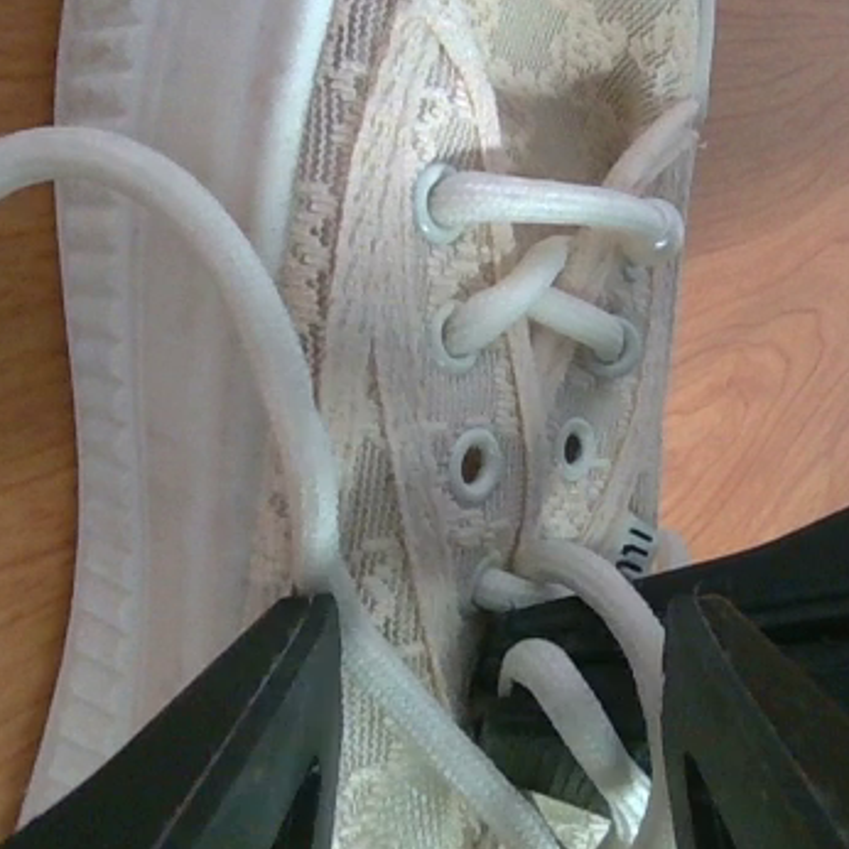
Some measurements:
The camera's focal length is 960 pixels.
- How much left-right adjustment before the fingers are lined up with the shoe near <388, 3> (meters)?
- 0.012 m left.
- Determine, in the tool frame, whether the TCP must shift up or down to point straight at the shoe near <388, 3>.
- Up.
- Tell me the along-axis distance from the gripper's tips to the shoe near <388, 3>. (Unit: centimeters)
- 3.2 cm.
